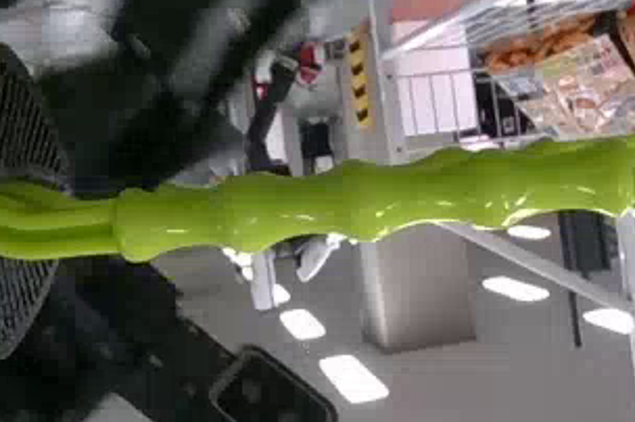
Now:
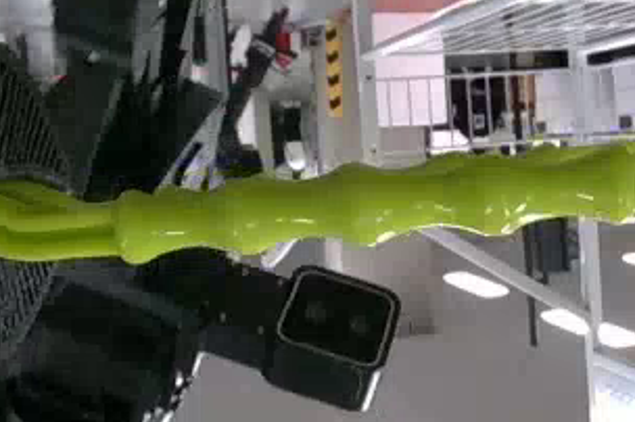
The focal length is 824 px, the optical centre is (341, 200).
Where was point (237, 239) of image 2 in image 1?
moved
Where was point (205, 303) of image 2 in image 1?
moved
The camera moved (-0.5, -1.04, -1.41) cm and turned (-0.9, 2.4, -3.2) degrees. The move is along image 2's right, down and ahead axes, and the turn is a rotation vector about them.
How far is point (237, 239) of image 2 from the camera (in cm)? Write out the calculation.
In image 1: it moved, so can't triangulate
Depth by eye ≈ 13.8 cm
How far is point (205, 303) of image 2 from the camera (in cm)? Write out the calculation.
In image 1: it moved, so can't triangulate
Depth by eye ≈ 34.0 cm
